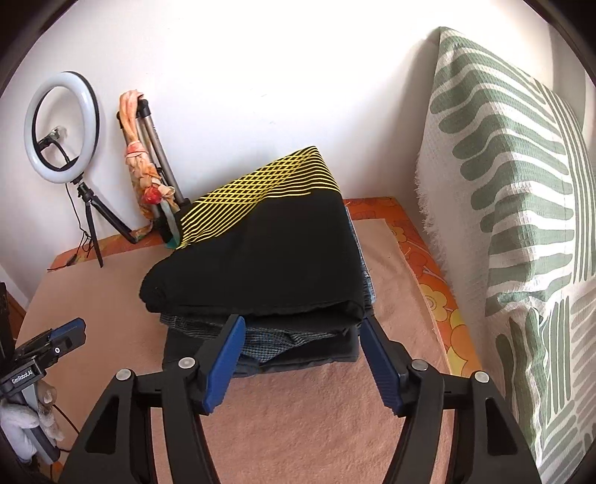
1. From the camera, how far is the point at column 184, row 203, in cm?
about 40.7cm
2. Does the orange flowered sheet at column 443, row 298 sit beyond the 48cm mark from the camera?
no
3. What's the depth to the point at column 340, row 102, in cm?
about 33.9cm
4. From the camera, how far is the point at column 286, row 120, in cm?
about 36.0cm
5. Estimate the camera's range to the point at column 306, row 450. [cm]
about 17.9cm
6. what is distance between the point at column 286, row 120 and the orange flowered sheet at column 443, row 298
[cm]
about 39.6cm
